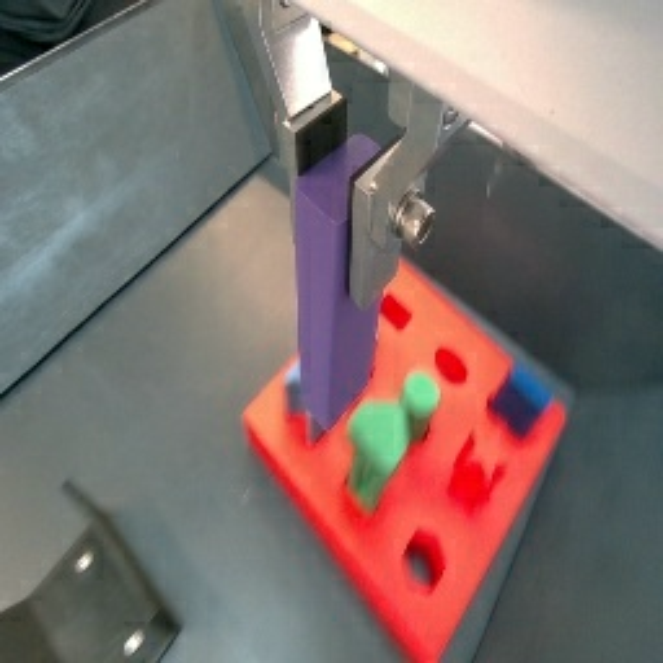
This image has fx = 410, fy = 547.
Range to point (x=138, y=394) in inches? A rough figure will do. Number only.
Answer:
18
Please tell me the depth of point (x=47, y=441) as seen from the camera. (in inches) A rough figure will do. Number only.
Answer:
17
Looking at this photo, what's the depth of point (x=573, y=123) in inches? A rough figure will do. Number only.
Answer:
2
